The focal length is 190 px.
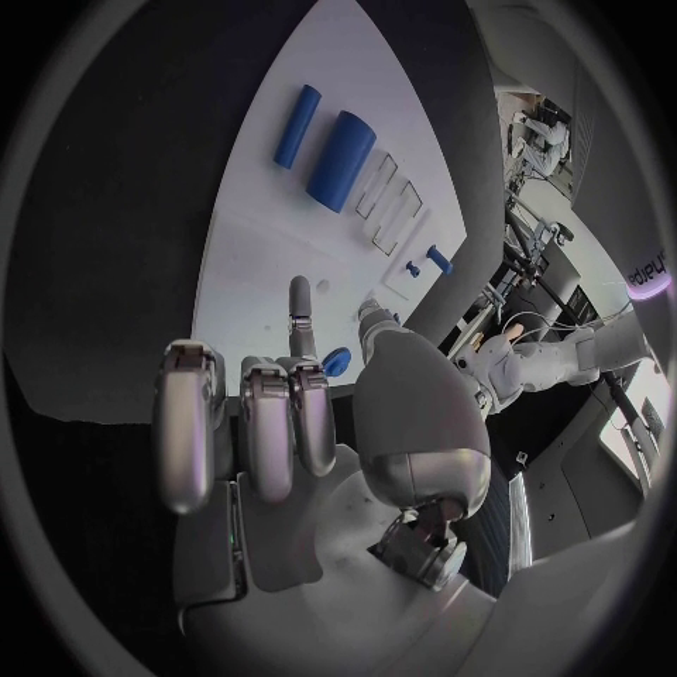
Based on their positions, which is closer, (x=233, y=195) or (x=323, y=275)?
(x=233, y=195)

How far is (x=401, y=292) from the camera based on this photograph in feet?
1.017

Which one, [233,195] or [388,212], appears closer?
[233,195]

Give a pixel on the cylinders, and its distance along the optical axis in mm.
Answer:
(342, 158), 114 mm

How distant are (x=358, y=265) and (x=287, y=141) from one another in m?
0.148

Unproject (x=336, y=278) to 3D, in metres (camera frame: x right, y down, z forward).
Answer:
(0.002, -0.055, 0.213)

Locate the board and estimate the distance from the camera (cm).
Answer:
[270, 240], 14.7 cm

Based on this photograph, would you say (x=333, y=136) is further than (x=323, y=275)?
No

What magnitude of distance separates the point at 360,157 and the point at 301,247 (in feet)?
0.272

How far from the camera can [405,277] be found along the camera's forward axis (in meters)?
0.285

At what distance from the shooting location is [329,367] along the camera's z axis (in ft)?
1.067

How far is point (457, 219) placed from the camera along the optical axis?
0.263m

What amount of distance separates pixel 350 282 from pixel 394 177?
0.114 metres

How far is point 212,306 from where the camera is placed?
152mm

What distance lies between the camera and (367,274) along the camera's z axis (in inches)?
9.75

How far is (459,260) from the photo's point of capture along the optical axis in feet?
1.203

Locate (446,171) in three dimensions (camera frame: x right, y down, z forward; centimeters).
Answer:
(14.9, -17.9, 18.9)

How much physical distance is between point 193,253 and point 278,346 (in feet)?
0.435

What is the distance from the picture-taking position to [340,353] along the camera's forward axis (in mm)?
323
